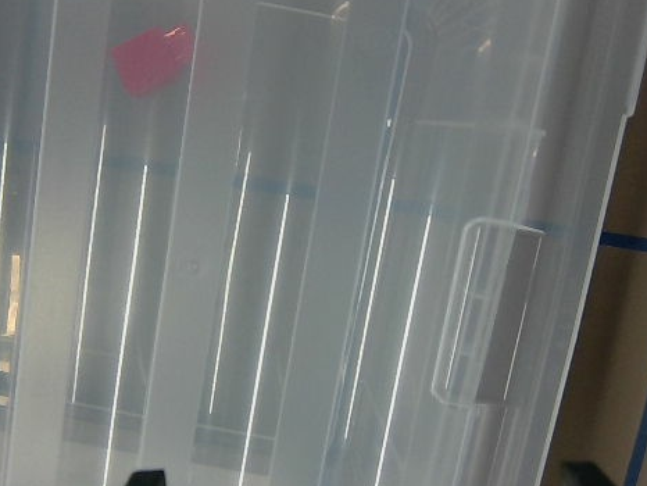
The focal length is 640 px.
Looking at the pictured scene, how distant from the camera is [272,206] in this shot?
439mm

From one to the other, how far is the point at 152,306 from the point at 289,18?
0.706 ft

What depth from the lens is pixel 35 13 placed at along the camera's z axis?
1.354ft

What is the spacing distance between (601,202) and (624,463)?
0.30 meters

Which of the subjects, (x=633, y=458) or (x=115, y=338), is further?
(x=633, y=458)

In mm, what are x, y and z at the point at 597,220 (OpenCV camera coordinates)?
(119, -10, 281)

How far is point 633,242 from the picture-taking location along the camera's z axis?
1.524ft

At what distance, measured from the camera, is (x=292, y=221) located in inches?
17.38

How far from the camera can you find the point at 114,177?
0.43 m

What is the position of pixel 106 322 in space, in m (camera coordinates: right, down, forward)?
(-0.150, 0.055, 0.440)

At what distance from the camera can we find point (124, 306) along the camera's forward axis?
440 millimetres

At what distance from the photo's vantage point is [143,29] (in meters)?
0.42

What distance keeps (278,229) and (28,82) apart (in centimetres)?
19.0

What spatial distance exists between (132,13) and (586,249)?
314 mm

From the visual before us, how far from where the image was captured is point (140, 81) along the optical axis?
1.388 feet

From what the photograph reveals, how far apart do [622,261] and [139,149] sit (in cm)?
35.0

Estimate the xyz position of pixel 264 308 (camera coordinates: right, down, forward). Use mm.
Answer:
(-41, 46, 447)

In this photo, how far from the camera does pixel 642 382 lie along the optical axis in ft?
1.58

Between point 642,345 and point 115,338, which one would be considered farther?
point 642,345

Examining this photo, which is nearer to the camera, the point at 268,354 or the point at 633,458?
the point at 268,354

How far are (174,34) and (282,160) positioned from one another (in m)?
0.11
